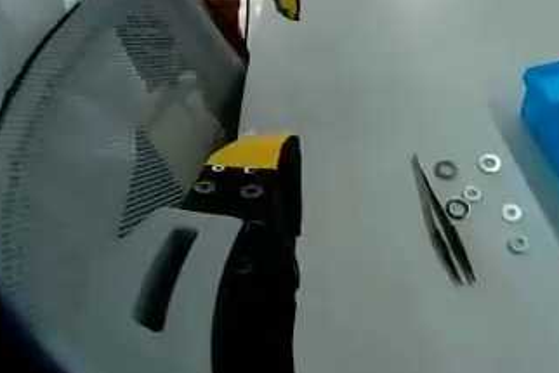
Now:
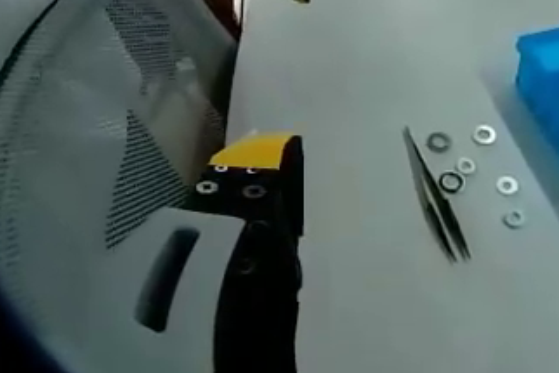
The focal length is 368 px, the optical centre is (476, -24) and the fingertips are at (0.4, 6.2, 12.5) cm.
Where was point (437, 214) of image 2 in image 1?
[444, 240]
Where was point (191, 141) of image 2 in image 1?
[198, 158]
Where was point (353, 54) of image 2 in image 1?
[359, 78]
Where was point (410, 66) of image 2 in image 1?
[417, 93]
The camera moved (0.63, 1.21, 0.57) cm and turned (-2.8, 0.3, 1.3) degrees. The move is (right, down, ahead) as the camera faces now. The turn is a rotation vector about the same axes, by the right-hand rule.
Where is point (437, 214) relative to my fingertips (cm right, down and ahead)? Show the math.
Same point in image 1: (444, 240)
Lens distortion: large, but it mostly cancels out here
Without the rotation = (444, 240) rotated by (2.8, -0.3, -1.3) degrees = (449, 214)
Shift in x = 449 - 437 = 12 px
Pixels from centre = 449 - 476 = -27 px
Depth = (focal length * move right - pixels from centre * move ahead) / shift = (368 * 0.63 - (-27) * 0.57) / 12 = (231.84 - (-15.39)) / 12 = 247.23 / 12 = 20.6 cm
Right of the camera: about -2.6 cm
Down from the camera: about 15.8 cm
Offset = (right, down, depth) - fingertips = (-2.6, 15.8, 20.6) - (0.4, 6.2, 12.5) = (-3.0, 9.6, 8.1) cm
Would the fingertips close on that exact spot? no
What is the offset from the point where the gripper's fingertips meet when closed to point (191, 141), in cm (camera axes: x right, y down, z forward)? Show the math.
Same point in image 1: (198, 158)
Lens distortion: too large to triangulate
Depth by eye: about 21.1 cm
Right of the camera: about -23.4 cm
Down from the camera: about 13.6 cm
Offset = (right, down, depth) - fingertips = (-23.4, 13.6, 21.1) - (0.4, 6.2, 12.5) = (-23.8, 7.4, 8.6) cm
Would the fingertips close on that exact spot? no
